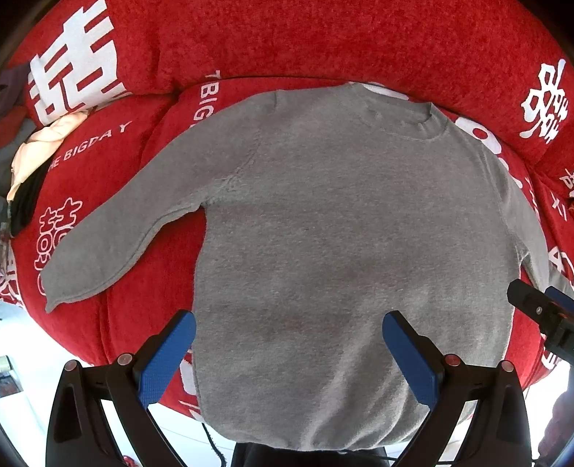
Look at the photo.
Operator: What depth would a depth sensor at the camera report for the small grey sweater @ (x=341, y=231)? Answer in mm. Return JSON.
Robot: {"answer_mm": 213}
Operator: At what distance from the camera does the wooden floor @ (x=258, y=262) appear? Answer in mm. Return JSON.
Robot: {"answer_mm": null}
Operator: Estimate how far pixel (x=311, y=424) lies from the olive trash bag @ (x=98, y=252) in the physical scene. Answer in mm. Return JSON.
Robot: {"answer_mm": null}
